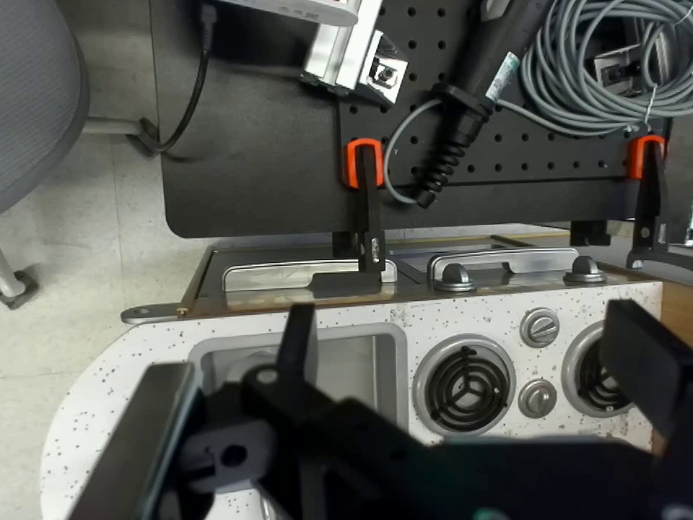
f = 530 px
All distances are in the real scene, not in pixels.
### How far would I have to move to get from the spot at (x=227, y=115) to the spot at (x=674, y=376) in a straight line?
37.7 centimeters

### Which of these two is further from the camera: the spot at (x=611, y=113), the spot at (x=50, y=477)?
The spot at (x=50, y=477)

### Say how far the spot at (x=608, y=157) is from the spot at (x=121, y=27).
92.4 centimeters

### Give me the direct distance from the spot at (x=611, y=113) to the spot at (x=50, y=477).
68.2 centimeters

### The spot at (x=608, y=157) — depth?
50.9 centimeters

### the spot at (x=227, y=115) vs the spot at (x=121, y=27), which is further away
The spot at (x=121, y=27)

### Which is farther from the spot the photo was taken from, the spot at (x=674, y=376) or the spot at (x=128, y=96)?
The spot at (x=128, y=96)

